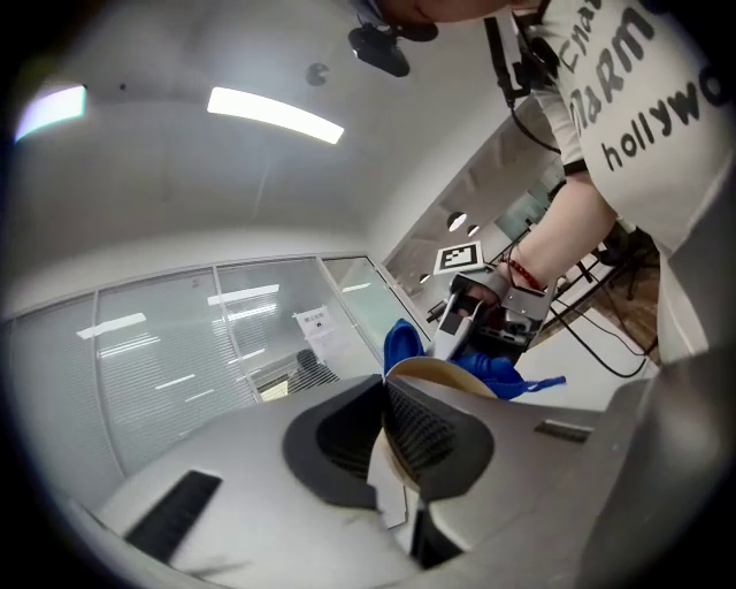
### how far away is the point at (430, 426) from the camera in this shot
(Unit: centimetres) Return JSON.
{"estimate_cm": 6.7}

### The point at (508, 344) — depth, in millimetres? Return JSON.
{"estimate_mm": 188}

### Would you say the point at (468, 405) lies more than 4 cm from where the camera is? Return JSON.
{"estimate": true}

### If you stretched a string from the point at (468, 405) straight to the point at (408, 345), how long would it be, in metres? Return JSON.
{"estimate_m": 0.132}

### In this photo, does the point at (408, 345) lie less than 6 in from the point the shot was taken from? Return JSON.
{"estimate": false}

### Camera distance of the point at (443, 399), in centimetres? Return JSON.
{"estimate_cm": 7.3}

